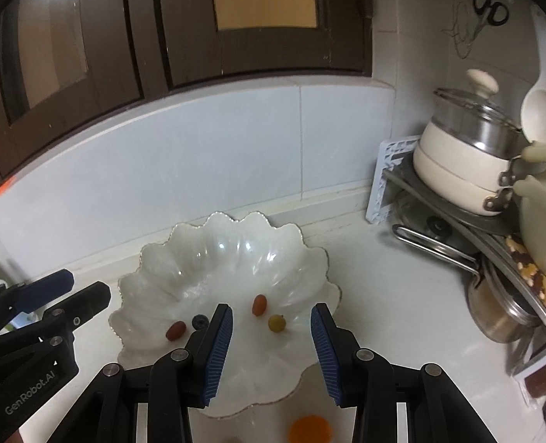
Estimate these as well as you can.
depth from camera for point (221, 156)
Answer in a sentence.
That's 32.6 cm.
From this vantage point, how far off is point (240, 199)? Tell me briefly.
Depth: 37.9 cm.
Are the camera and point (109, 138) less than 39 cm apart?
Yes.
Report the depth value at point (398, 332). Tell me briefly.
Approximately 26.3 cm.
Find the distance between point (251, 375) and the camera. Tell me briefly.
22.8 cm from the camera.
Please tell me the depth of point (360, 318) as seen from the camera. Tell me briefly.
Somewhere near 28.8 cm.
